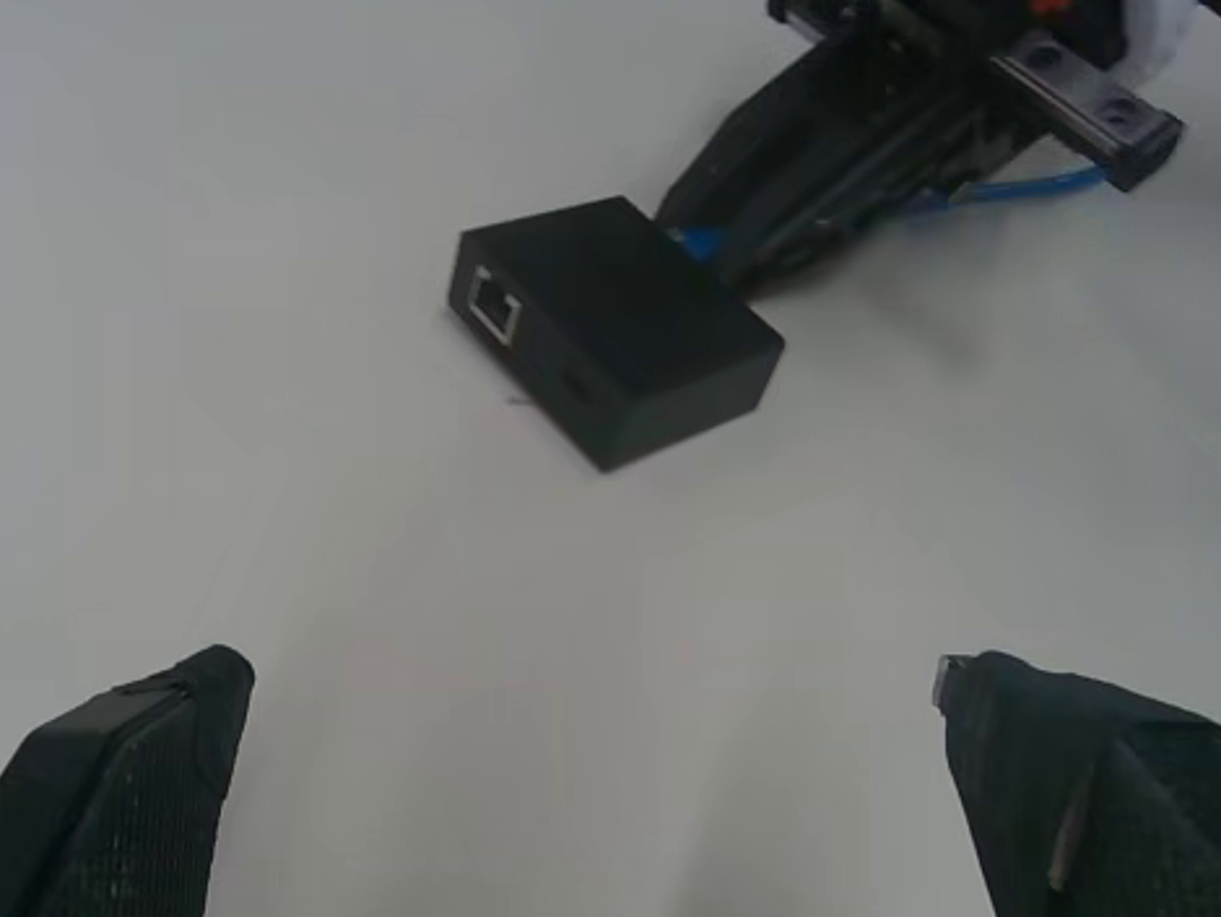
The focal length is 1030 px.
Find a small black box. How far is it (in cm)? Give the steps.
Pixel: (642, 351)
Opposite edges: (509, 222), (713, 426)
Span in pixels = sqrt((713 - 509)^2 + (426 - 222)^2) = 288 px
Actual span ≈ 6.0 cm
Distance = focal length * actual span / span in pixels = 1030 * 6.0 / 288 = 21.5 cm
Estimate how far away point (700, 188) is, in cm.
22.7
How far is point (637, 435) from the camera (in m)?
0.20
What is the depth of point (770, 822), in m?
0.16
